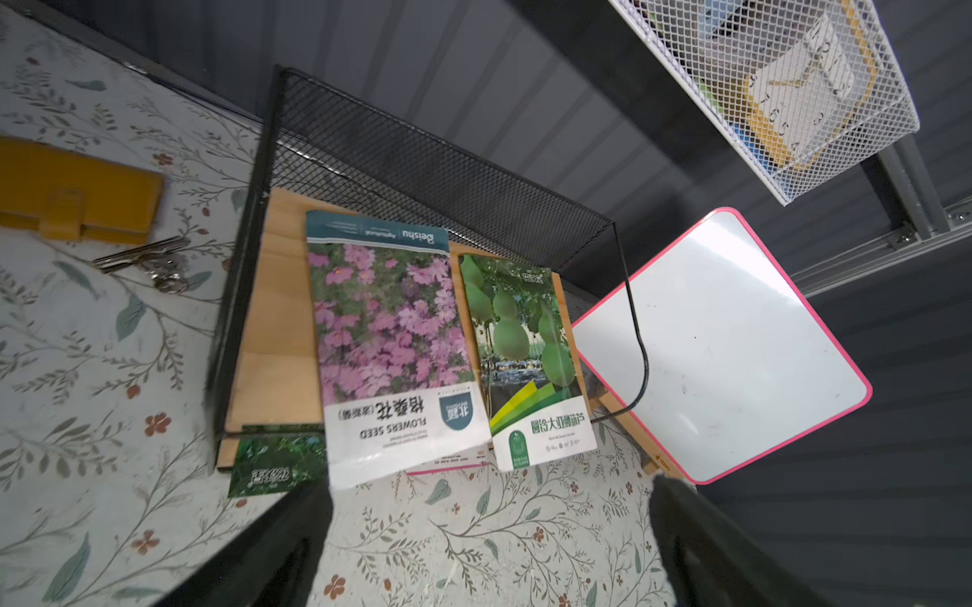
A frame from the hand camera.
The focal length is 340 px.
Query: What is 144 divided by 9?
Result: 16
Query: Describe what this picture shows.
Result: Seed packets sit in a black mesh holder on a floral-patterned surface, with keys, a yellow wallet-like item, a pink-edged white board and a white mesh basket nearby.
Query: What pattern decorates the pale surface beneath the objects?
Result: It has a pattern of leafy sprigs and small reddish flowers.
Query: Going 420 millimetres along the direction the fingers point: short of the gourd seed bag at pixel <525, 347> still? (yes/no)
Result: no
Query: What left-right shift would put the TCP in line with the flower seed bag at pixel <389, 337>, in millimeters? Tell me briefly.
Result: Roughly 66 millimetres left.
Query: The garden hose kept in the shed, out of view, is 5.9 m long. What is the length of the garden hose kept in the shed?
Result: 5.9 m
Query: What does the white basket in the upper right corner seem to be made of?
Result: It seems to be made of white-coated metal mesh.
